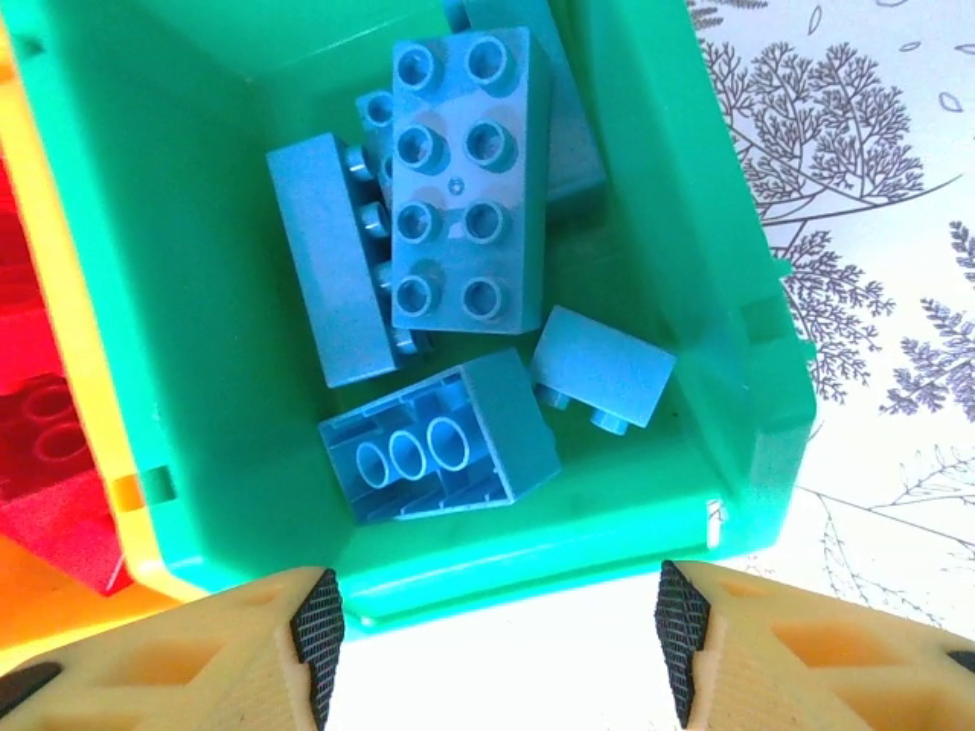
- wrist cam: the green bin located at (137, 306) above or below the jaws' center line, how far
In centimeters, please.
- up 3.4 cm
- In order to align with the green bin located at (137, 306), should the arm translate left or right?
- left
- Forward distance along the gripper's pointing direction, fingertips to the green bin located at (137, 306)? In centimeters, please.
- 3.8 cm
